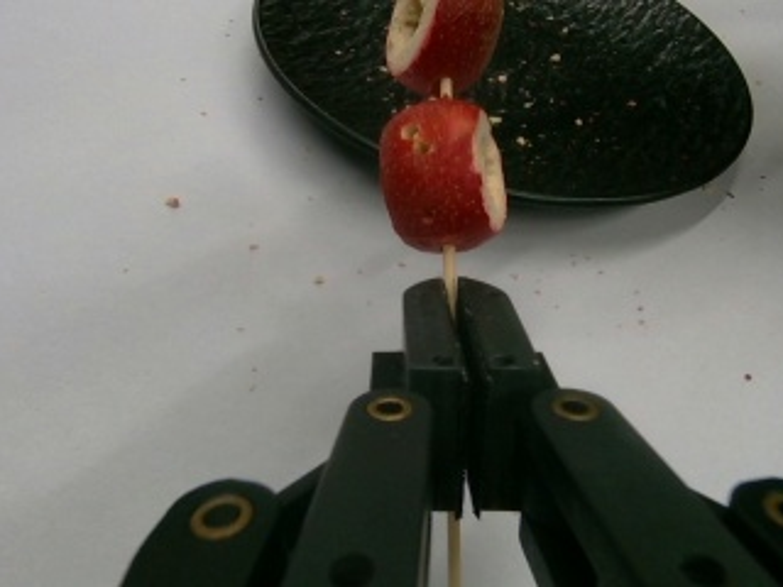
### quick one: does the red fruit at [436, 147] move right or left to get to the black textured plate at [610, 91]?
Right.

### With an aperture of 1 centimetre, is the gripper wide enough for the red fruit at [436, 147]?
No.

### What depth direction, closer to the camera or farther from it, takes the red fruit at [436, 147] to the black textured plate at [610, 91]?
Farther.

